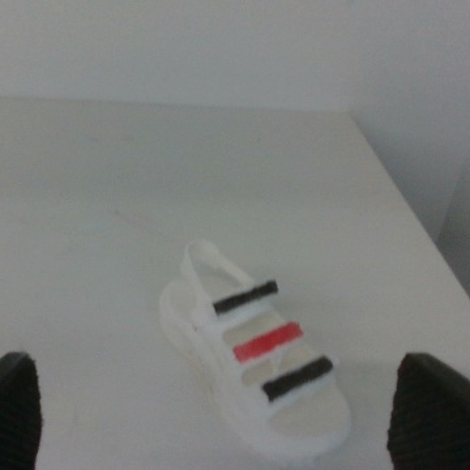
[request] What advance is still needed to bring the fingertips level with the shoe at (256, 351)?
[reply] 14.6 centimetres along the approach axis.
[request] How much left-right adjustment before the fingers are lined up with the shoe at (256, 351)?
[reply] 2.7 centimetres right to line up with the shoe at (256, 351).
